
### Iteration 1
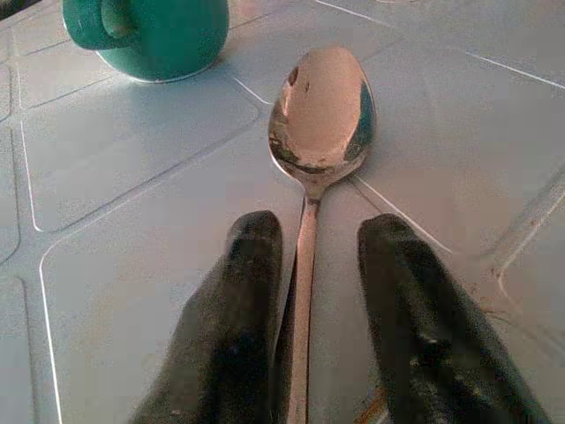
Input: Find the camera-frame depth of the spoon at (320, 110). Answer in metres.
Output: Depth: 0.136 metres.

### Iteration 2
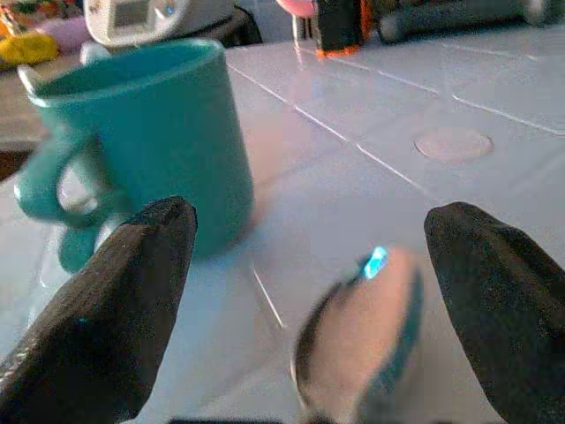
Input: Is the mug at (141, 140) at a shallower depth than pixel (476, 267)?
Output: No.
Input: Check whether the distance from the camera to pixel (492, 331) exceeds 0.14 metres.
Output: No.
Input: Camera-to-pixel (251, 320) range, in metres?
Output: Looks like 0.149 metres.
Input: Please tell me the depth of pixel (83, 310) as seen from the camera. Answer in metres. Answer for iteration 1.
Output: I'd say 0.101 metres.
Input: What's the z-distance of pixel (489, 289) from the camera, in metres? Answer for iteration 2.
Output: It's about 0.073 metres away.

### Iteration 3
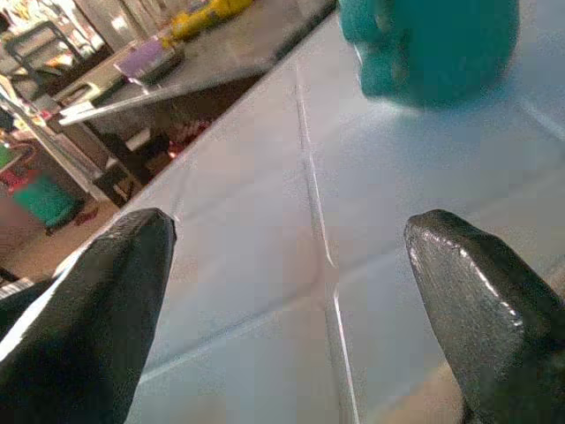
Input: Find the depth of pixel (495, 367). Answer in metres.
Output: It's roughly 0.064 metres from the lens.
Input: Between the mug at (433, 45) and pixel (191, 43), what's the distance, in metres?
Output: I get 1.100 metres.
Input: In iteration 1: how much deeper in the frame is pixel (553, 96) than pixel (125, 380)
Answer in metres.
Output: Just about 0.060 metres.
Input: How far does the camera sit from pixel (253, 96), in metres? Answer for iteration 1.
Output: Looks like 0.169 metres.

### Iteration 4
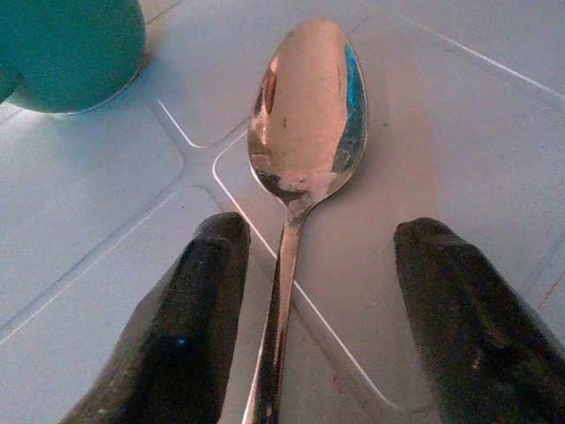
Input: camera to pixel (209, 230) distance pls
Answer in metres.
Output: 0.096 metres from the camera.

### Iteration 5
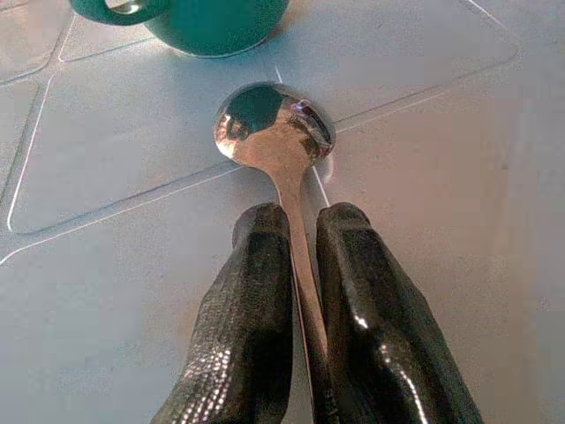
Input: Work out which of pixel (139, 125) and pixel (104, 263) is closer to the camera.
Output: Looks like pixel (104, 263).
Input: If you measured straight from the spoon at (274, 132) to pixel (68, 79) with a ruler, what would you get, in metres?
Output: About 0.117 metres.
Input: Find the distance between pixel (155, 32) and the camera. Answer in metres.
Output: Pixel (155, 32) sits about 0.150 metres away.

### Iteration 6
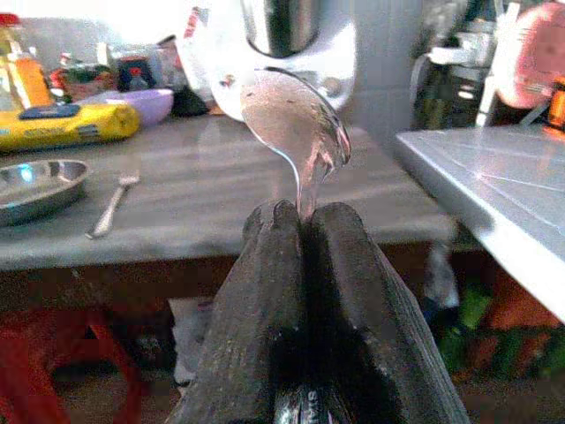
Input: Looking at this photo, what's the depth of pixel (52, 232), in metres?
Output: About 0.343 metres.
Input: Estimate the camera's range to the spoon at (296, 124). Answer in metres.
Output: Close to 0.123 metres.
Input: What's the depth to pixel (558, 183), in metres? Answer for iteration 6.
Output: About 0.324 metres.
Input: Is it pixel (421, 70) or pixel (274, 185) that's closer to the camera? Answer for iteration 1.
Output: That's pixel (274, 185).
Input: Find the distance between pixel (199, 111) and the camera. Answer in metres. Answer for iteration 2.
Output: Roughly 0.135 metres from the viewpoint.
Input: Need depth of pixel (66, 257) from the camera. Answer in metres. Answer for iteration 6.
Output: Roughly 0.312 metres from the viewpoint.
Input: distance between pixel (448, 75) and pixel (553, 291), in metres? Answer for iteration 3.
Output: I'd say 0.131 metres.
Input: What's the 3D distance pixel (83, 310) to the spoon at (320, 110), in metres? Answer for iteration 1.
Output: I get 0.103 metres.
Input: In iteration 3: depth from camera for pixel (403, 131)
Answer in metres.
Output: About 0.201 metres from the camera.
